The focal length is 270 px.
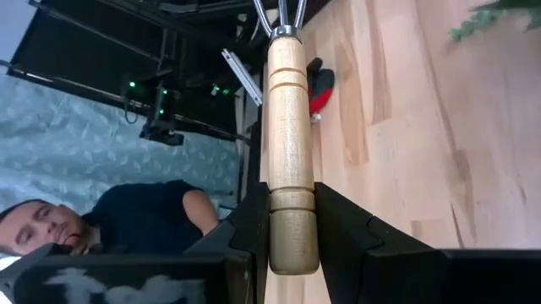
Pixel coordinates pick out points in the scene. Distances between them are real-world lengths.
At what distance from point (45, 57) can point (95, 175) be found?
37.09 inches

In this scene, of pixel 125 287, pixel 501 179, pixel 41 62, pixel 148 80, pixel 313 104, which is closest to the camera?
pixel 125 287

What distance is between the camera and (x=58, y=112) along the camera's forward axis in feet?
6.92

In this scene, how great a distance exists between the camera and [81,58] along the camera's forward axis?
211.6 centimetres

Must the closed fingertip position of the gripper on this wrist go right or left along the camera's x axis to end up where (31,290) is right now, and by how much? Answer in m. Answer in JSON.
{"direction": "left", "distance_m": 0.040}

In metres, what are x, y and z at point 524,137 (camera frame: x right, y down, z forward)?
(0.216, -0.011, 0.231)

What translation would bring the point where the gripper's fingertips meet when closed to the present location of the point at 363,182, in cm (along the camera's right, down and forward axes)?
(11.2, 2.4, 25.2)

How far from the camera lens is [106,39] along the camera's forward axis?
2.19 m

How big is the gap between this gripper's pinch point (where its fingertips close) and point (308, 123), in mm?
30

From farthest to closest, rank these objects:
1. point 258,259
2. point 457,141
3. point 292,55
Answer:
point 457,141 > point 292,55 > point 258,259

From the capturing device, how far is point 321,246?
9.1 cm

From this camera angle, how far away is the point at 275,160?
0.10 meters

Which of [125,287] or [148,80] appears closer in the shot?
[125,287]

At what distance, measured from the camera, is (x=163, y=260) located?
0.113 feet

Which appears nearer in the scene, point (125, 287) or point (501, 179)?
point (125, 287)

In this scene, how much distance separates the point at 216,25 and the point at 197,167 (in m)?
2.08

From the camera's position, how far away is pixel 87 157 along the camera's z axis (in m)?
2.18

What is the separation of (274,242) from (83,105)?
2620 mm

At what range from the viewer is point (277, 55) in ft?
0.40

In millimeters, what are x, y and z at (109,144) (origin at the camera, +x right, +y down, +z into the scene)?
(-1328, -47, 2268)

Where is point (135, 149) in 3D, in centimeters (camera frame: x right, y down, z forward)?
(-115.6, -1.2, 236.5)

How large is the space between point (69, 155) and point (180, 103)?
6.015 feet

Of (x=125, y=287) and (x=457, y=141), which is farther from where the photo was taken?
(x=457, y=141)

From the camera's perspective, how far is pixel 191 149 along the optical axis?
101.27 inches

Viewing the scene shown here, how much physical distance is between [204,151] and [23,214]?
6.098 ft

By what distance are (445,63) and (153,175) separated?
2.44 meters

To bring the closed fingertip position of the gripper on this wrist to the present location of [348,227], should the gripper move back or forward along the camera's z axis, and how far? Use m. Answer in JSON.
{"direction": "back", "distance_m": 0.039}
